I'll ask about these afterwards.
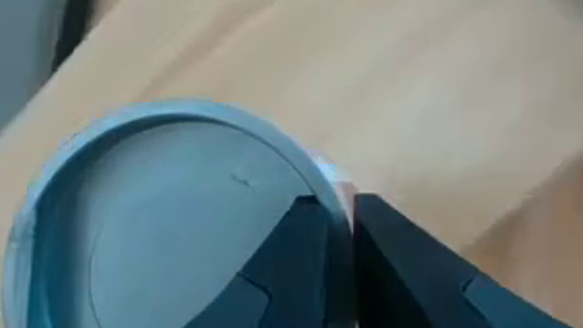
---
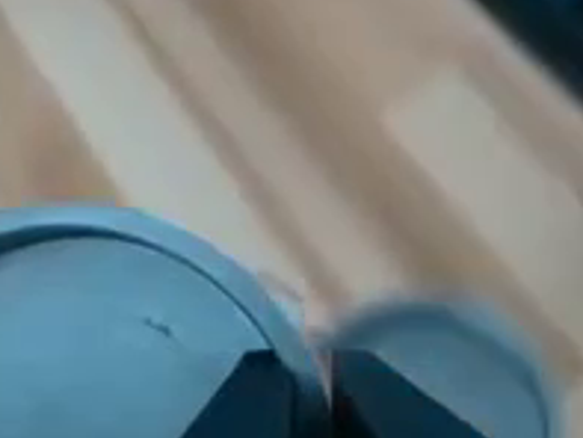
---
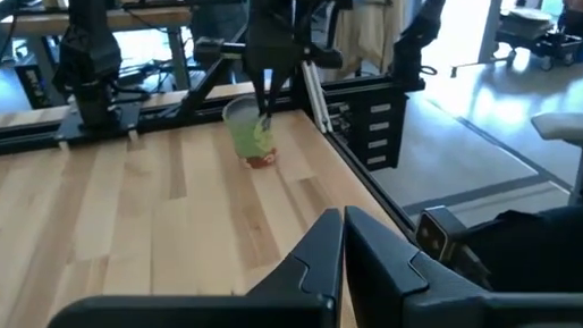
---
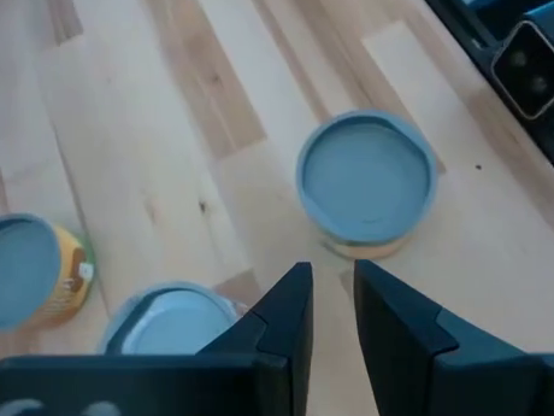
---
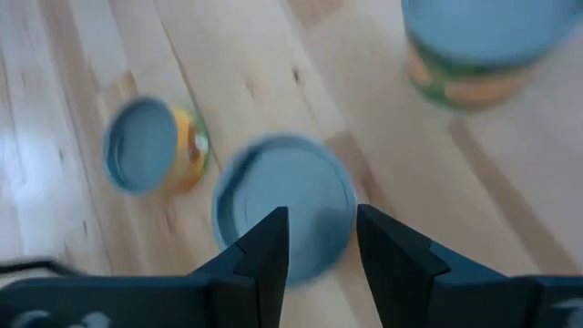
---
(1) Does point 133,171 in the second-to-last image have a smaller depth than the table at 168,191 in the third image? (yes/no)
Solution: yes
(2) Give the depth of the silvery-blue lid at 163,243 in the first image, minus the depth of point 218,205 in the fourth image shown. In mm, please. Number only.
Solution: -126
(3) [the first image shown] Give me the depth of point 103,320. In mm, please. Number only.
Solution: 123
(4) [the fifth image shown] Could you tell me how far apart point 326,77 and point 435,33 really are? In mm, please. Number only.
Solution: 81
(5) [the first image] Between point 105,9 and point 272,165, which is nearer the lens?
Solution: point 272,165
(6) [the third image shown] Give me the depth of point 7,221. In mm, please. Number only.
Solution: 460
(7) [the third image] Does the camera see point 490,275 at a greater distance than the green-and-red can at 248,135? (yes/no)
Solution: no
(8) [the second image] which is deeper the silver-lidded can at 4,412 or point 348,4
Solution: point 348,4
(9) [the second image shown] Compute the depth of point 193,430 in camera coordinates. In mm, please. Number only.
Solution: 83
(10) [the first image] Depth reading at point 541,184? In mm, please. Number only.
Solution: 222
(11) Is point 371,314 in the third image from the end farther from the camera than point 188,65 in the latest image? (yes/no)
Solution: no
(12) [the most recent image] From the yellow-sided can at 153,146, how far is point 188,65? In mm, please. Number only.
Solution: 72
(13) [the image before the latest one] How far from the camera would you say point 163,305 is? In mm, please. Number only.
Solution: 179
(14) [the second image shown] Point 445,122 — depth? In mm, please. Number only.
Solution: 325
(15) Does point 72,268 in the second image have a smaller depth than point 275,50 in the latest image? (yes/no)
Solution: yes
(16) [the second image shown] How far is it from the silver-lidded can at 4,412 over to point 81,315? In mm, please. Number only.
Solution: 15
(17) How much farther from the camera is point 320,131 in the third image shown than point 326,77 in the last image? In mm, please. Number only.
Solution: 455
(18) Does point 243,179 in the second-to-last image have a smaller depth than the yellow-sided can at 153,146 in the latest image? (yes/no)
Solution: no
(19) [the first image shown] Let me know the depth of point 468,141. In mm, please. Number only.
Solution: 233
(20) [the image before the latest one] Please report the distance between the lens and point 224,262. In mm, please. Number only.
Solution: 235
